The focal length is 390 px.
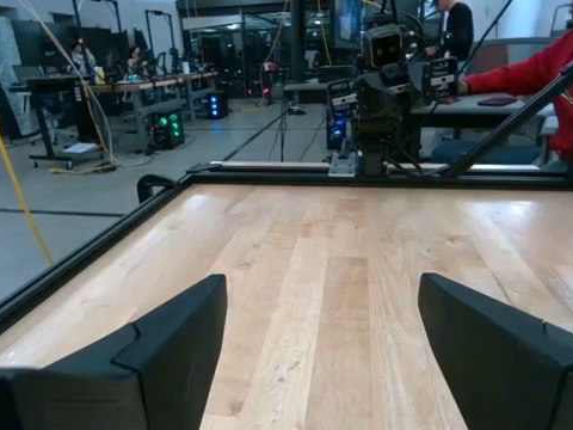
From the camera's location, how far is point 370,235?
551mm

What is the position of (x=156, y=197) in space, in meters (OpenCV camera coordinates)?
(-0.234, -0.031, 0.698)

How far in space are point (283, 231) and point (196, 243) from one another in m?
0.128

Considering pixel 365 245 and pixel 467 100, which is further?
pixel 467 100

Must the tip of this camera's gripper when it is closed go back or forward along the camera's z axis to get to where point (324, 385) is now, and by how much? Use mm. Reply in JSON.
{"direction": "forward", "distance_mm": 195}

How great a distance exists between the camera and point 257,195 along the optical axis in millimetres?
729

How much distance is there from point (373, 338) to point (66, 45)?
458.9 centimetres

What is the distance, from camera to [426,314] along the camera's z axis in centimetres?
10.1

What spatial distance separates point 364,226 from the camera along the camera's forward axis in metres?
0.583

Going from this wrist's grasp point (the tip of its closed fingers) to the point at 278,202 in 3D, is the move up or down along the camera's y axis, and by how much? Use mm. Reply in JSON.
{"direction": "up", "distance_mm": 42}

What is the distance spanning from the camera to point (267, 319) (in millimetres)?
384

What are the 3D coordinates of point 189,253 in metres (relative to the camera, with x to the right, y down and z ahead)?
(-0.131, 0.052, 0.520)

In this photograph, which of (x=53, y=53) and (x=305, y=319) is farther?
(x=53, y=53)

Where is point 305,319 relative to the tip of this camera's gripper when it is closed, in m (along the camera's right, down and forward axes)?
(0.009, 0.084, 0.273)

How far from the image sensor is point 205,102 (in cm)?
469.2

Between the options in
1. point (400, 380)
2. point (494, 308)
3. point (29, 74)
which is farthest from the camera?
point (29, 74)

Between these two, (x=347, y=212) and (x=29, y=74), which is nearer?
(x=347, y=212)

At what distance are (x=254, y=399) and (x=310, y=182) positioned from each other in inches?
20.73

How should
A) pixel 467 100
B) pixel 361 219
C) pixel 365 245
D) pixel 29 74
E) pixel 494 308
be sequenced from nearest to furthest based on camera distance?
pixel 494 308
pixel 365 245
pixel 361 219
pixel 467 100
pixel 29 74

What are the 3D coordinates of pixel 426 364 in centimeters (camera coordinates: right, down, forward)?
(11.7, 12.5, 31.9)

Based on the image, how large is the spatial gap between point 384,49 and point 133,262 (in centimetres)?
44.9

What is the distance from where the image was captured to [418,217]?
0.604 metres

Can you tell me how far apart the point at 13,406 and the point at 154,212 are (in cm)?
65.7

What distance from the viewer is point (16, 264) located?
85.26 inches

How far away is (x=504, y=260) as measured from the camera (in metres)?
0.473

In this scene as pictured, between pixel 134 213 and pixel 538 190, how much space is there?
2.332 feet

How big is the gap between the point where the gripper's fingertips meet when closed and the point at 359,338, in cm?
26.8
